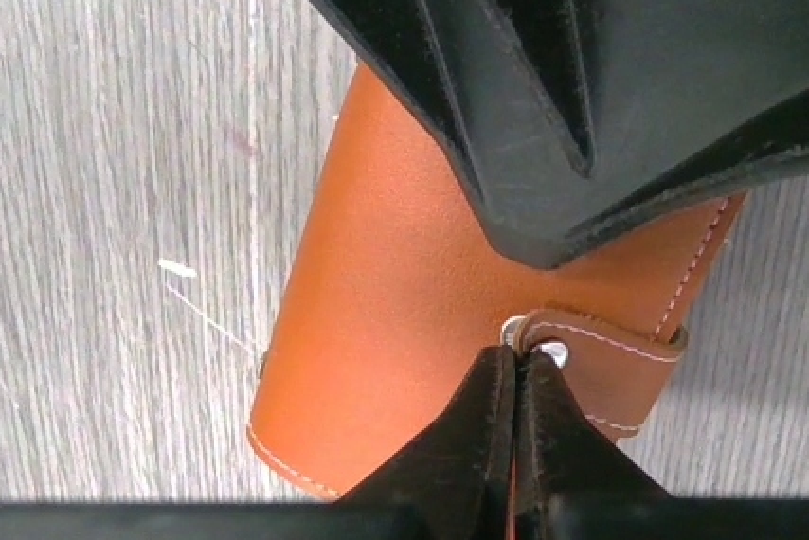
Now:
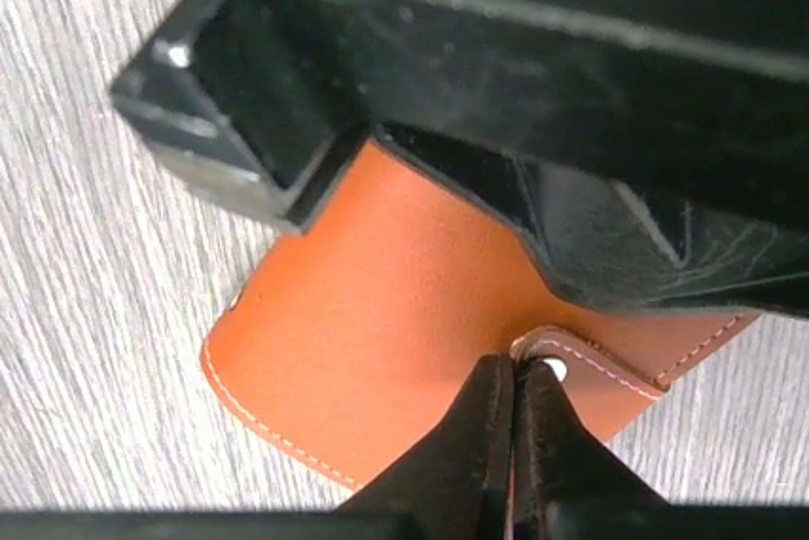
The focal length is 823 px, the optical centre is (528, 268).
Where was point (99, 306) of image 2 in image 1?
[48, 244]
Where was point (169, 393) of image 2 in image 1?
[103, 347]
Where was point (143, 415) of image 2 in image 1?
[73, 370]
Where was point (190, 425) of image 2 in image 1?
[119, 388]
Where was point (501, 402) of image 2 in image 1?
on the gripper
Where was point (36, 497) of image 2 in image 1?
out of view
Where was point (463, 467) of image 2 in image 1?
on the gripper
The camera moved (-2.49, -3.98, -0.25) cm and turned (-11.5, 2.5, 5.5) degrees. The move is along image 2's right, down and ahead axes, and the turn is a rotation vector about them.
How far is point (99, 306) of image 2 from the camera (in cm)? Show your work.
Match in image 1: (48, 244)
Lens distortion: small
Corrected for the turn = (48, 244) rotated by (11.5, -2.5, -5.5) degrees = (-21, 124)
Disparity in y = 124 - 306 = -182 px
Pixels from centre = 124 - 268 = -144 px
Depth = (focal length * move down - pixels from centre * move ahead) / disparity = (823 * (-3.98) - (-144) * (-0.25)) / (-182) = (-3275.54 - 36) / (-182) = -3311.54 / (-182) = 18.2 cm
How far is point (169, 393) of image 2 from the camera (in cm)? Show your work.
Match in image 1: (103, 347)
Lens distortion: small
Corrected for the turn = (103, 347) rotated by (11.5, -2.5, -5.5) degrees = (60, 224)
Disparity in y = 224 - 393 = -169 px
Pixels from centre = 224 - 268 = -44 px
Depth = (focal length * move down - pixels from centre * move ahead) / disparity = (823 * (-3.98) - (-44) * (-0.25)) / (-169) = (-3275.54 - 11) / (-169) = -3286.54 / (-169) = 19.4 cm
